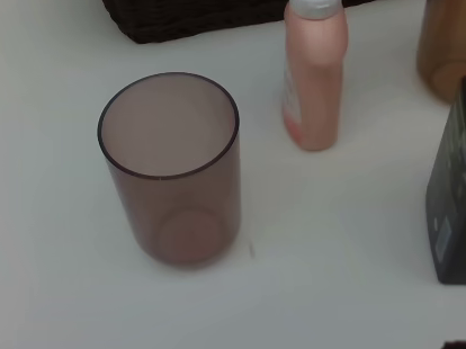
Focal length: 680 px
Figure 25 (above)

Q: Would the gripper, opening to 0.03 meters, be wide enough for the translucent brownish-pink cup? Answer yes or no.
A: no
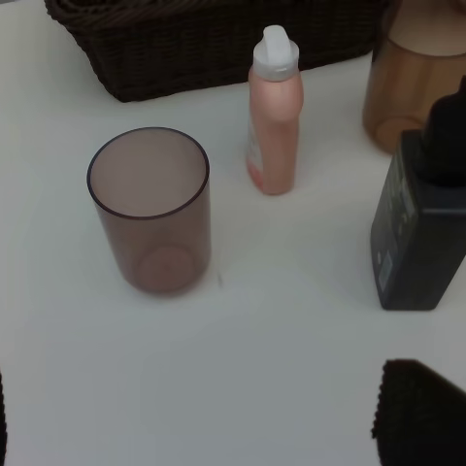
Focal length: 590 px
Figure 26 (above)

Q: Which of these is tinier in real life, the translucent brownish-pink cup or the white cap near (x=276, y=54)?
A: white cap
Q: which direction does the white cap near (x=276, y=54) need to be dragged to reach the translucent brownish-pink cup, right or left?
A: left
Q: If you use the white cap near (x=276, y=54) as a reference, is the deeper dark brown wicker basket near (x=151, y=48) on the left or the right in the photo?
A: left
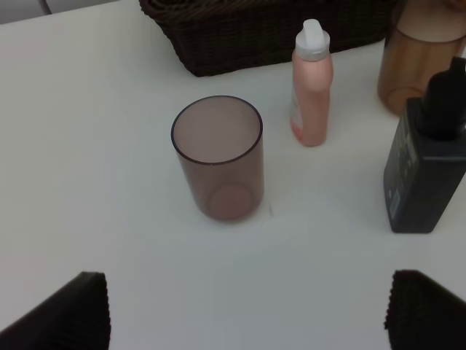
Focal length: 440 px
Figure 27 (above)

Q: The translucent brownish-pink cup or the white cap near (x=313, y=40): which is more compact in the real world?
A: white cap
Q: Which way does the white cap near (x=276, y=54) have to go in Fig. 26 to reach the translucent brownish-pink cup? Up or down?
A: down
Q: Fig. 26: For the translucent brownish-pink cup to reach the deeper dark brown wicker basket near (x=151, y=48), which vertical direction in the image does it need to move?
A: up
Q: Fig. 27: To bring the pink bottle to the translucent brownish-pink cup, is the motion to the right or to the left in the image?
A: left
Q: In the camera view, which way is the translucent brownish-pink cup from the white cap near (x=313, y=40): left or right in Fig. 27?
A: left
